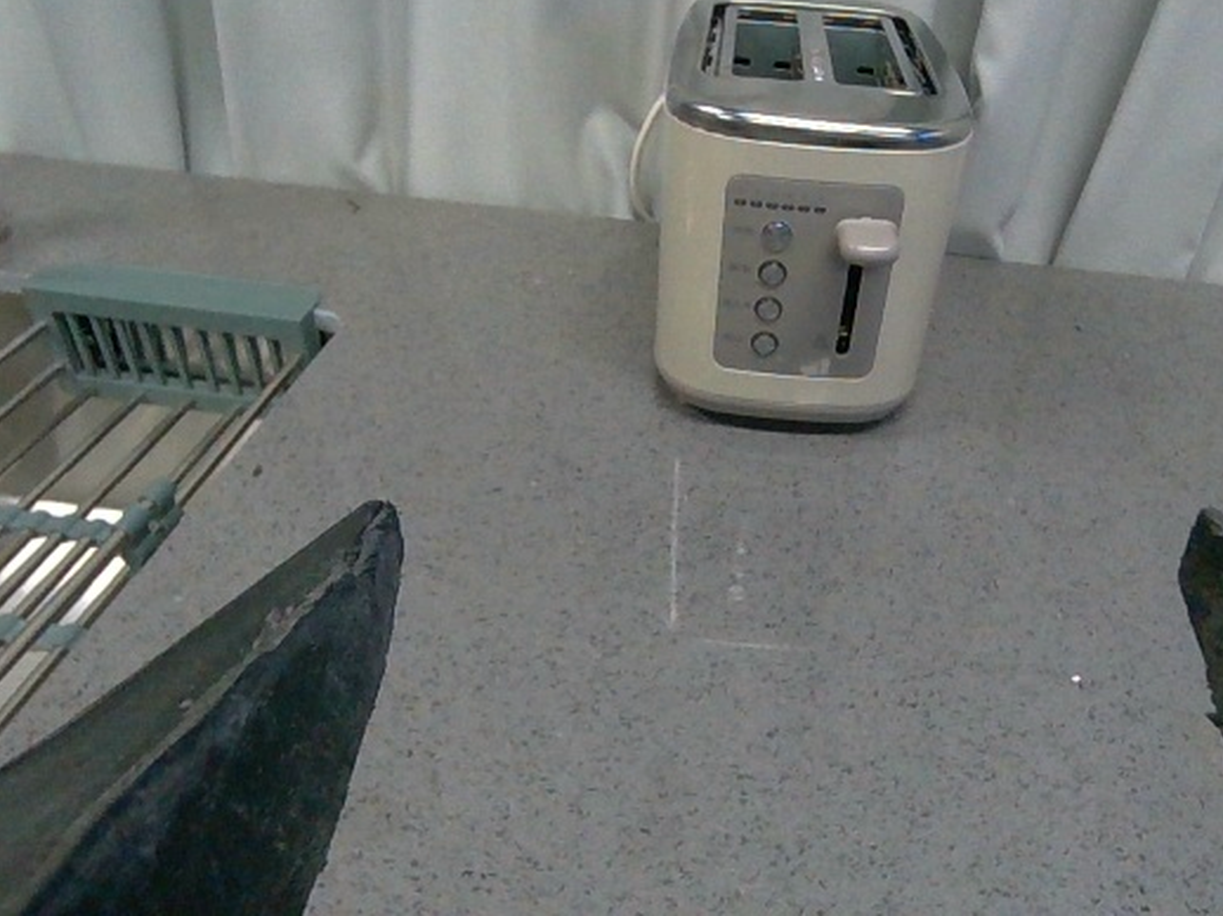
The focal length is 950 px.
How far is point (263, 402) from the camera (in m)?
0.58
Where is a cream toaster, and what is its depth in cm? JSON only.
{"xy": [815, 119], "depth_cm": 43.0}
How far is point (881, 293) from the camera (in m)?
0.47
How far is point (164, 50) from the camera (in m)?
0.74
